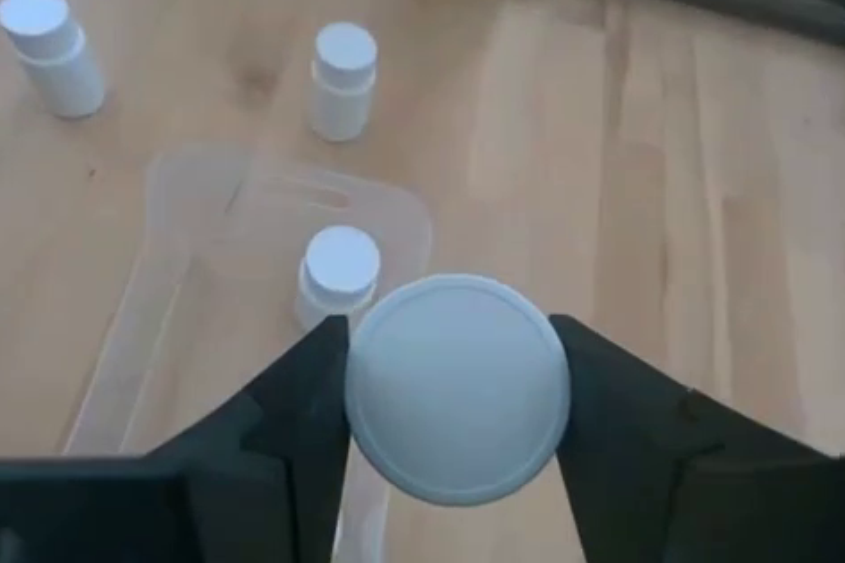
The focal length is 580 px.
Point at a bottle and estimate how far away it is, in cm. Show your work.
Location: (47, 33)
Edge pixels: (24, 66), (84, 36)
Size in the image = √((84 − 24)² + (66 − 36)²) = 67 px
Actual size ≈ 3.8 cm
Depth = focal length × actual size ÷ size in the image = 580 × 3.8 ÷ 67 = 32.9 cm
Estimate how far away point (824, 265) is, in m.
0.410
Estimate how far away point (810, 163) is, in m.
0.447
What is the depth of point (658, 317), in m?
0.375
